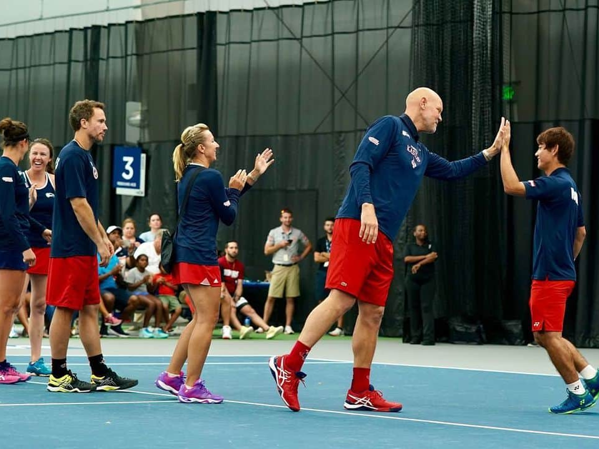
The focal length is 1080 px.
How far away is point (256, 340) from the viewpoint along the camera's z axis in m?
14.4

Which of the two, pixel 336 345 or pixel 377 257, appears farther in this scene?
pixel 336 345

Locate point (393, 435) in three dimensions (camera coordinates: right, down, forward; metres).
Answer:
(0.47, 1.05, 5.36)

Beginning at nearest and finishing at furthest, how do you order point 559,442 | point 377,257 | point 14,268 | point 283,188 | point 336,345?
point 559,442 < point 377,257 < point 14,268 < point 336,345 < point 283,188

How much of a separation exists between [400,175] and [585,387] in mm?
1807

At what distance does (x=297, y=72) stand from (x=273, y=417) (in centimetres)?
1061

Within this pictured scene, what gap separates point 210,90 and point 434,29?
4.10 meters

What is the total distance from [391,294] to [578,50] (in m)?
4.13

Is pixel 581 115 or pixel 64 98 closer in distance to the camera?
pixel 581 115

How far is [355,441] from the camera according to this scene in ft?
16.9

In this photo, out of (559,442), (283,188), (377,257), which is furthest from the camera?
(283,188)

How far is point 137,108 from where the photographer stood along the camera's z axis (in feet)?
57.7

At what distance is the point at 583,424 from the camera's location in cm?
603

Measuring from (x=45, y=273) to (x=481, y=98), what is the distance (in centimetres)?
744

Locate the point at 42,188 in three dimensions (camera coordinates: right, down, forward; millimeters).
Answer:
(-1944, -274, 8137)

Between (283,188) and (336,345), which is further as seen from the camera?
(283,188)

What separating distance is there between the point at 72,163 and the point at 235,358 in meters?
4.17

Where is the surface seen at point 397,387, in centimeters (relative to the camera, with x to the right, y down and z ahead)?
(73, 121, 795)

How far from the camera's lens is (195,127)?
268 inches

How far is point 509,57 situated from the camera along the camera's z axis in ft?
46.2

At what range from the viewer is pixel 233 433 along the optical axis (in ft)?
17.5

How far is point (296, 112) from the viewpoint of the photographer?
16.1 m

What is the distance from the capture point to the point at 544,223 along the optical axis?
680 centimetres
